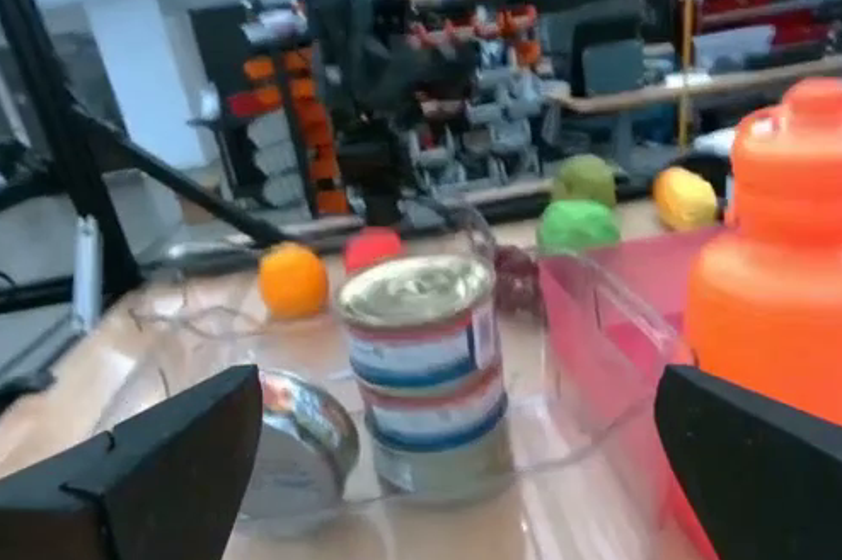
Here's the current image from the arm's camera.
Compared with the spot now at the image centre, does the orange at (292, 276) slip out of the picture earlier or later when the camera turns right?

earlier

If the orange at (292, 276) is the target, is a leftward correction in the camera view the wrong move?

no

